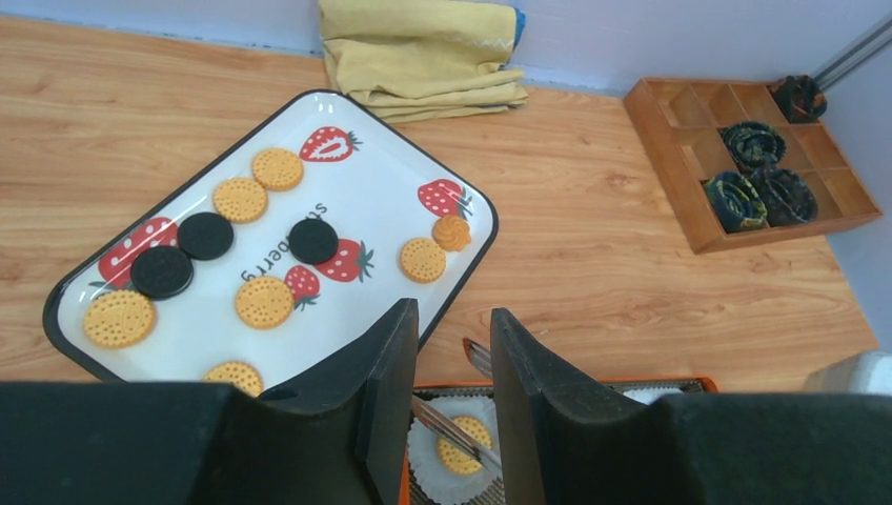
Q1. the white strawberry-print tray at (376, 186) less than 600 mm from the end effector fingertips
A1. yes

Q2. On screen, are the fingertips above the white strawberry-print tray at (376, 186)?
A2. no

